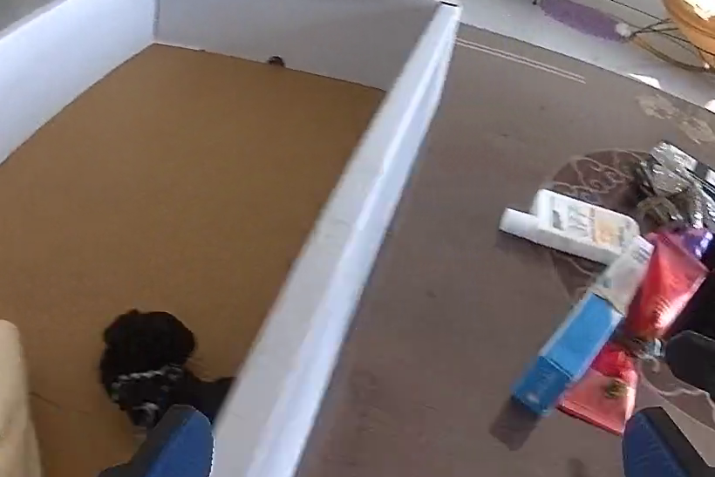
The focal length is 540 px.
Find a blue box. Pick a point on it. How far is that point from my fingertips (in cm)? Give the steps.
Where the fingertips would meet: at (409, 403), depth ≈ 13.1 cm
Blue box: at (592, 321), depth ≈ 27.4 cm
Ahead = object depth - fingertip depth = 27.4 - 13.1 = 14.3 cm
Right of the fingertips ≈ 9.7 cm
Down from the fingertips ≈ -0.4 cm
Straight-line distance = √(ahead² + right² + down²) = √(14.3² + 9.7² + (-0.4)²) = 17.3 cm
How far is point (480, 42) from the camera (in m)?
0.613
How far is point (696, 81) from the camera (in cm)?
210.0
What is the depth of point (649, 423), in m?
0.096
